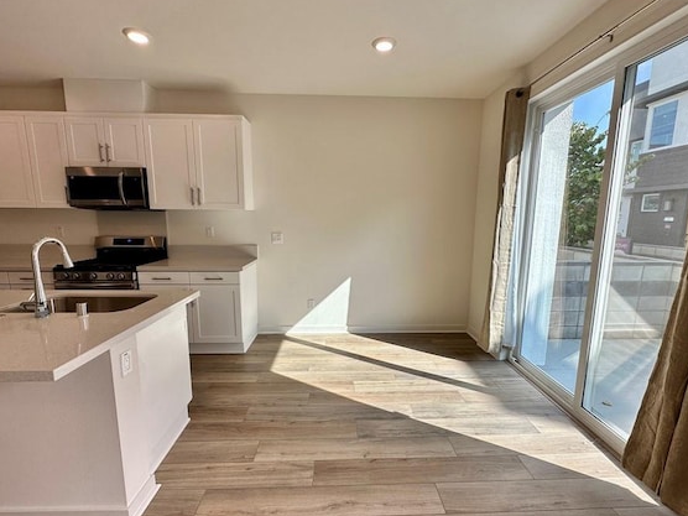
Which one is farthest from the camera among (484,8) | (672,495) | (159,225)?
(159,225)

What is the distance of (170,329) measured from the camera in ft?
6.28

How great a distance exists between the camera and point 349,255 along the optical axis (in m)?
3.76

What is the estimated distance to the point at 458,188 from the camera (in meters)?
3.69

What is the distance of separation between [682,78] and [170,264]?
3870 millimetres

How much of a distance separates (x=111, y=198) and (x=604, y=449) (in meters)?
4.42

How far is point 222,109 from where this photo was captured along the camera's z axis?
3.48 metres

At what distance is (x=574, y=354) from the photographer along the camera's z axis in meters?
2.39

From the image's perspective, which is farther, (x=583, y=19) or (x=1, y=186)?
(x=1, y=186)

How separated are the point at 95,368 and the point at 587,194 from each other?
3.05m

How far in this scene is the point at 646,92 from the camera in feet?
5.98

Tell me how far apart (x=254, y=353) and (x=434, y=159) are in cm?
290

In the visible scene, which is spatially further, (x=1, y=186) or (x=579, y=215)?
(x=1, y=186)

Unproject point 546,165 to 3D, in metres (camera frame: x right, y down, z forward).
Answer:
(1.72, -0.79, 2.72)

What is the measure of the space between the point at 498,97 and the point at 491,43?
3.07 feet

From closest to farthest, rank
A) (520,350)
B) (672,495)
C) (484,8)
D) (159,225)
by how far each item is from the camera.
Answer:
(672,495)
(484,8)
(520,350)
(159,225)

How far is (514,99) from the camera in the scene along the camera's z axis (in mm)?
2743

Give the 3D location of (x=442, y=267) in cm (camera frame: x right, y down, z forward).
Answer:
(118, 12, 380)

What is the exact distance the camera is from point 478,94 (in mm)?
3438

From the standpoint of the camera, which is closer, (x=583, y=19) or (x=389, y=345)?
(x=583, y=19)

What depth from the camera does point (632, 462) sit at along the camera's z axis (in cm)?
151

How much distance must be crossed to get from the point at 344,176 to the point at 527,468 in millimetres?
3004

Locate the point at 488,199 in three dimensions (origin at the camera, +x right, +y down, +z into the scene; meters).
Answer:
(1.53, -0.61, 3.40)
